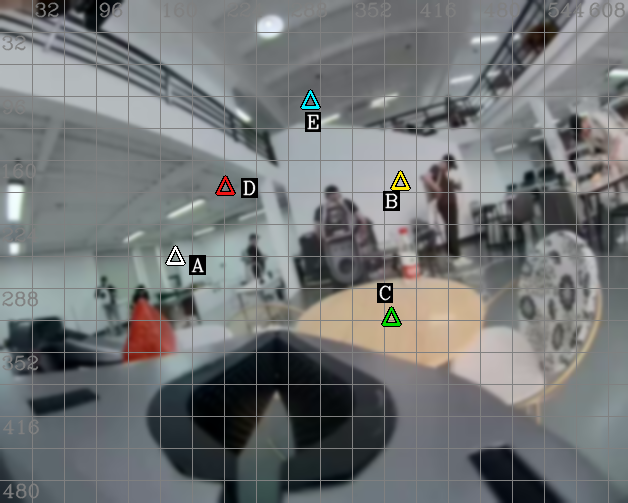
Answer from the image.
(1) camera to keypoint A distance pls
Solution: 516 cm.
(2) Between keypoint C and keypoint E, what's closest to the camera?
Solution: Keypoint C.
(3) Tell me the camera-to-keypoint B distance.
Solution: 362 cm.
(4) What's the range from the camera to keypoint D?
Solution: 379 cm.
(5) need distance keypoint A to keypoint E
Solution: 625 cm.
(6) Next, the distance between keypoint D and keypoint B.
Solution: 345 cm.
